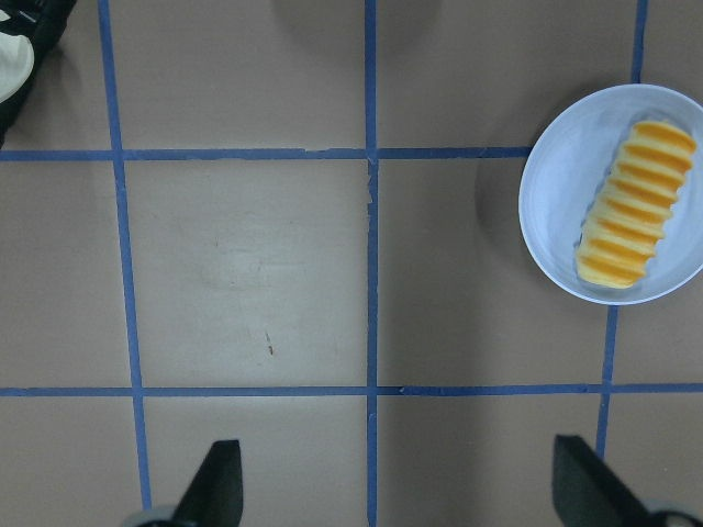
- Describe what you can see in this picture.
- A round white dish holding a ridged yellow and orange food-like item sits on a beige surface marked with a grid of blue tape, with two dark gripper fingers at the bottom edge and a black and white object in the top left corner.
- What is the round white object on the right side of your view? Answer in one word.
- Bowl
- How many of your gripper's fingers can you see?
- Two fingers
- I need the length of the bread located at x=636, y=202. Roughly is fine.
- 150 millimetres
